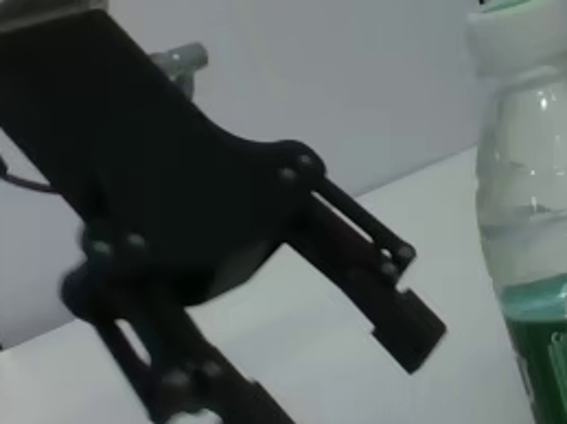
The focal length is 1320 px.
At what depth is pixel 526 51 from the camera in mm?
393

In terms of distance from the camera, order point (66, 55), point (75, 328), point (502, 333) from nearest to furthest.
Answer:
point (66, 55)
point (502, 333)
point (75, 328)

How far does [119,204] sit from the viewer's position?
36.8cm

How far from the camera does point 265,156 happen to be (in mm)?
390

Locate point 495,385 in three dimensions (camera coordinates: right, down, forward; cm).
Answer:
(9.2, 7.5, 56.9)

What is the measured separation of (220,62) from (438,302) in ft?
0.92

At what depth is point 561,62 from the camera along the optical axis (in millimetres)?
398

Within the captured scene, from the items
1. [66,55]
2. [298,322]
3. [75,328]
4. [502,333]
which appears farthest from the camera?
[75,328]

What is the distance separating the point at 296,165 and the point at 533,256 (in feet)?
0.26

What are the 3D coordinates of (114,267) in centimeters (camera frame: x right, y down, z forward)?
(-4.5, 1.5, 36.2)

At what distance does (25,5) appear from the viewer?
390mm

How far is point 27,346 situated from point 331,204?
19.12 inches

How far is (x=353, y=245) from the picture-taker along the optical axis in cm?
40.0

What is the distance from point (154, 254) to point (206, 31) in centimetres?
53.9

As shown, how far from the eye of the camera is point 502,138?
406 millimetres

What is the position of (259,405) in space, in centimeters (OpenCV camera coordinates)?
(-0.6, 5.2, 35.8)

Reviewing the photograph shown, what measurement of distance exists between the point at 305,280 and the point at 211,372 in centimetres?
44.3

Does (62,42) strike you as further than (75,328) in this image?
No

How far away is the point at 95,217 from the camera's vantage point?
37.1 centimetres

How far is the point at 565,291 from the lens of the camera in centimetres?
40.1

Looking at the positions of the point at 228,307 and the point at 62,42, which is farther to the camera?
the point at 228,307

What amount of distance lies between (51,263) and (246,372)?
24.1 cm

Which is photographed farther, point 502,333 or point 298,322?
point 298,322
